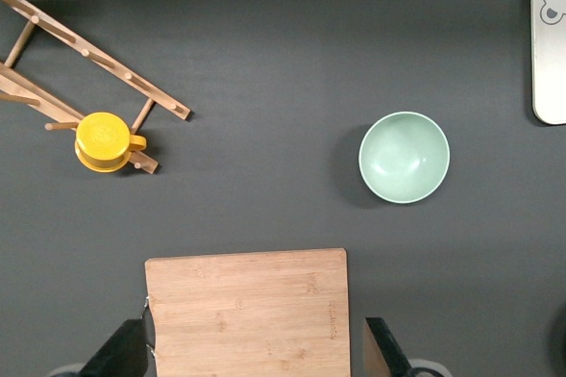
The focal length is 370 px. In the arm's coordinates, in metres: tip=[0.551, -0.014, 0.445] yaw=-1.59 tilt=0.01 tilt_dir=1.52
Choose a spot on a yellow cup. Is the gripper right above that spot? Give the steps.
Yellow cup: pixel (105, 144)
Going straight down, the gripper lands at: (277, 214)
Error right in the picture: about -0.227 m
Error up in the picture: about 0.113 m
Picture right, in the arm's axes = (cos(yaw), sin(yaw)) = (cos(-1.59), sin(-1.59)) = (-0.019, -1.000)
Picture up, in the arm's axes = (-sin(yaw), cos(yaw)) = (1.000, -0.019)
Move = error right * picture right + error up * picture up = -0.227 * (-0.019, -1.000) + 0.113 * (1.000, -0.019) = (0.117, 0.225) m
Goal = tip + move = (0.551, -0.014) + (0.117, 0.225) = (0.668, 0.211) m
Length of the move = sqrt(0.117^2 + 0.225^2) = 0.254 m
Lined up (within 0.02 m)? 0.254 >= 0.02, so no
